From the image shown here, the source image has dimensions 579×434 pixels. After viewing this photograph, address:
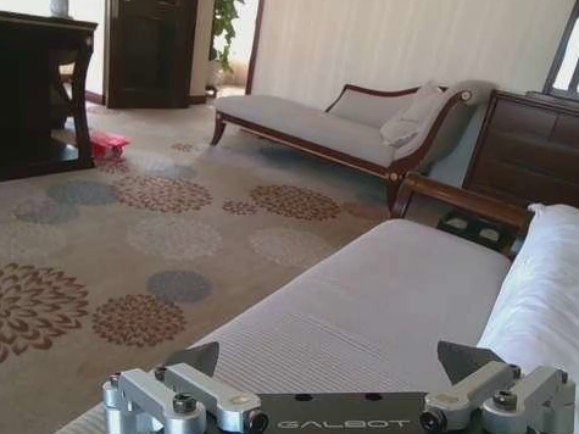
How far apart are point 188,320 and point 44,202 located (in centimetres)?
113.8

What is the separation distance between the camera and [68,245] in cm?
200.9

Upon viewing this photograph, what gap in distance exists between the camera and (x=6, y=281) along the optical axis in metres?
1.706

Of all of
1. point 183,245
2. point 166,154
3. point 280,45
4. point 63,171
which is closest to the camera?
point 183,245

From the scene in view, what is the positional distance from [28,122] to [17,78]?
26.0 centimetres

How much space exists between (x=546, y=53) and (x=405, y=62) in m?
0.957

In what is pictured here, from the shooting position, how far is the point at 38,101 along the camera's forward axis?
2.881 m

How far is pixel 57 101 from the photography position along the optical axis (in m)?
3.284

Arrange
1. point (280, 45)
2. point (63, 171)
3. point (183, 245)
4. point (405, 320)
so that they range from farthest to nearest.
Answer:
point (280, 45)
point (63, 171)
point (183, 245)
point (405, 320)

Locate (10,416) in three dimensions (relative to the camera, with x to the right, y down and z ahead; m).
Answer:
(-0.697, 0.498, 1.183)

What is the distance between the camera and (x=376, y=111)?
367.3cm

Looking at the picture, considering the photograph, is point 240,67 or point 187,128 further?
point 240,67

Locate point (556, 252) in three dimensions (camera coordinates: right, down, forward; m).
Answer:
(0.675, 0.091, 1.186)

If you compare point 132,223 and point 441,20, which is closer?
point 132,223

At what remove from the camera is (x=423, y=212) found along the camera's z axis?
3.326m

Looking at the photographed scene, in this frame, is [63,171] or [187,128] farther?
[187,128]

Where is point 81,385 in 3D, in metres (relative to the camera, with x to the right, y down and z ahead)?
(-0.576, 0.468, 1.314)

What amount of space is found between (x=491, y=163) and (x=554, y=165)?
0.350 meters

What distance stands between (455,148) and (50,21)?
8.636 feet

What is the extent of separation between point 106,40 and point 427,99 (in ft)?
8.951

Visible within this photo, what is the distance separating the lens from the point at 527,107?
2810 millimetres

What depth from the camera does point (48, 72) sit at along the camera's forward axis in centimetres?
286.2

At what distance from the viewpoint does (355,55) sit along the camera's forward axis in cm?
382.3
